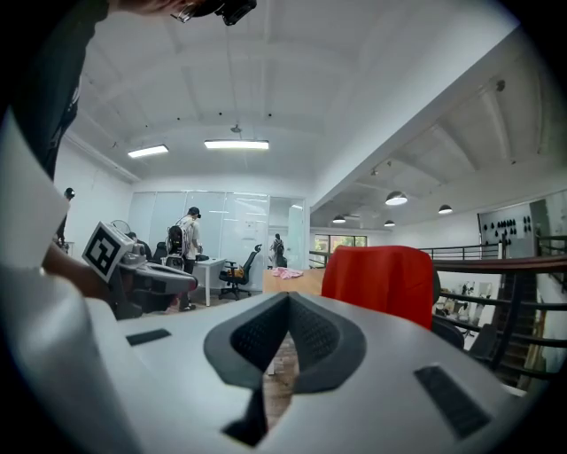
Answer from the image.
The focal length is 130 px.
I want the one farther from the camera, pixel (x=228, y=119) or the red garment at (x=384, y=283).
pixel (x=228, y=119)
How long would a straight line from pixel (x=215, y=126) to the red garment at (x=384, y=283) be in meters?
3.89
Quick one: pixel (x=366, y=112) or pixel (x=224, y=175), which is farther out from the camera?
pixel (x=224, y=175)
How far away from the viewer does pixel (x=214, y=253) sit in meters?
2.98
